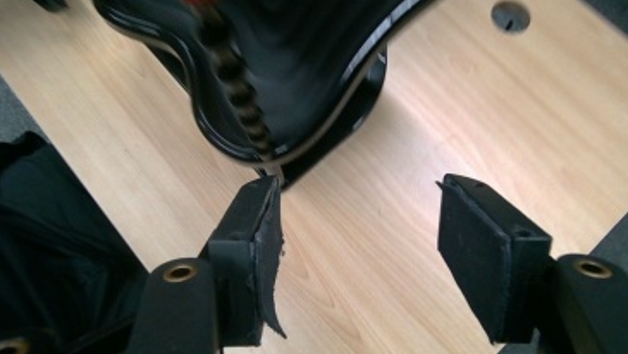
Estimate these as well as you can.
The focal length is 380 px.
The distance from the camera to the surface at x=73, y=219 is 19 in.
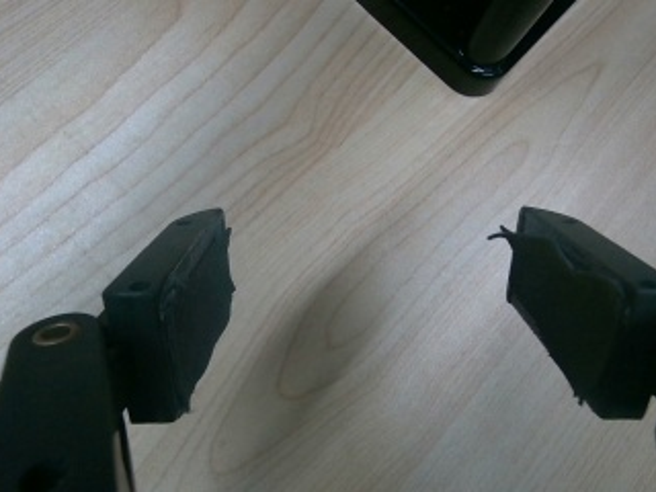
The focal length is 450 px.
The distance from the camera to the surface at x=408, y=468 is 6 in.
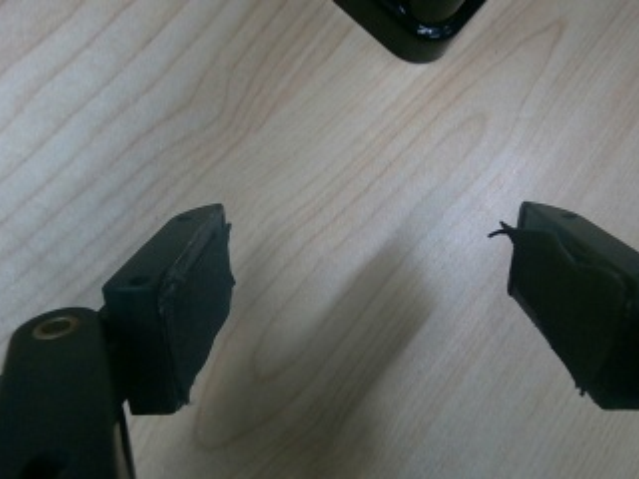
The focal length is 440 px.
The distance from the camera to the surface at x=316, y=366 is 5 in.
